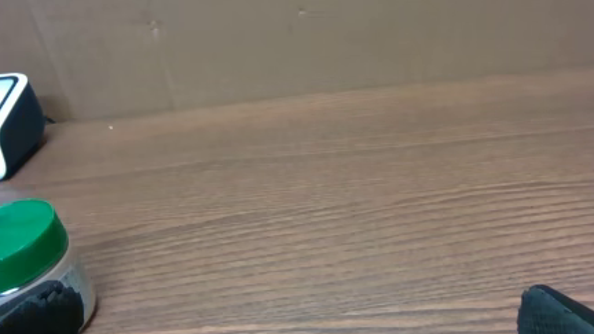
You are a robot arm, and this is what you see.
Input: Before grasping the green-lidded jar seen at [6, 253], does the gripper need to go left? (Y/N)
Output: Y
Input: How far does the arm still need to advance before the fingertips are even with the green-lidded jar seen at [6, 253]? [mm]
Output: 135
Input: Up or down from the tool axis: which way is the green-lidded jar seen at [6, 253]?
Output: down
